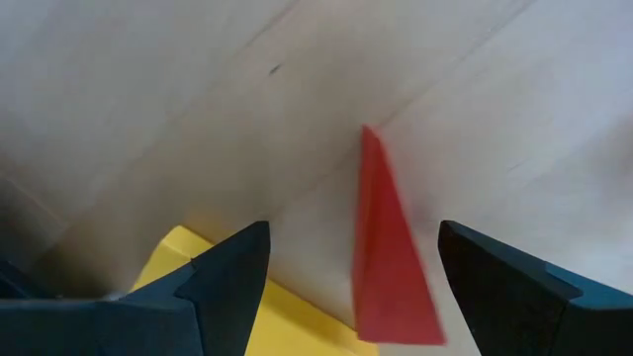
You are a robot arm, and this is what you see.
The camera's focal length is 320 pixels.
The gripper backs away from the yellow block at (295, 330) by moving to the right.
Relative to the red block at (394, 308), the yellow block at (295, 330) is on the left in the image.
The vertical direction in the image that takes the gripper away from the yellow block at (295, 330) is up.
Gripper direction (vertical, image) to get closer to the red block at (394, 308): down.
